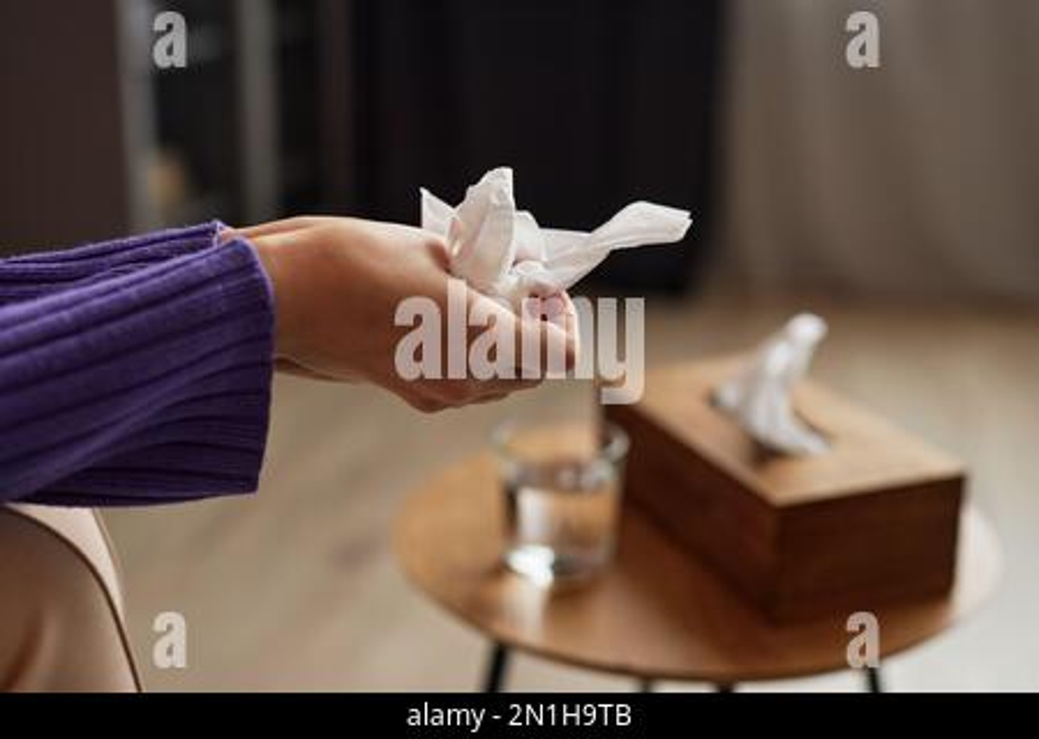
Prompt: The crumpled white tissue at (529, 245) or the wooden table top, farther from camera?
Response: wooden table top

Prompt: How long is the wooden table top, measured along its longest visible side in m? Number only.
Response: 0.37

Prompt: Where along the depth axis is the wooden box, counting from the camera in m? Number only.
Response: 1.42

